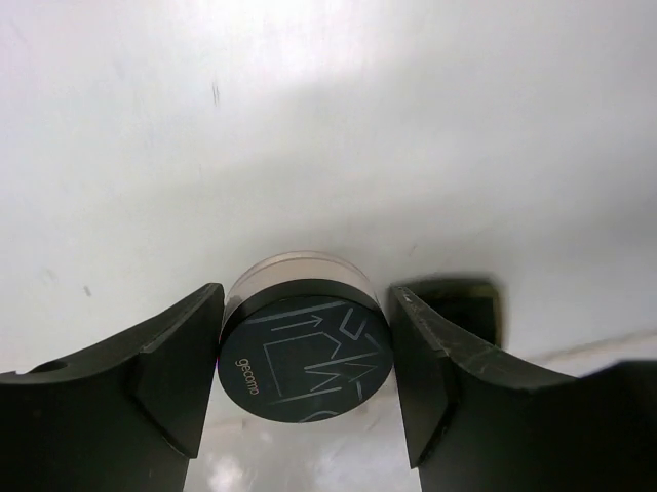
**The surface at (396, 121) or the surface at (17, 346): which one is farther away from the camera?**
the surface at (17, 346)

**Of the surface at (471, 269) and the black round compact at (306, 354), is the latter farther from the camera?**
no

**How far does the surface at (180, 76) lie from the point of view of this shot?**
19.7 cm

**The surface at (102, 106) — depth?**
20.1 cm

**What distance is the surface at (168, 442) from the camera at?**
9.7 cm

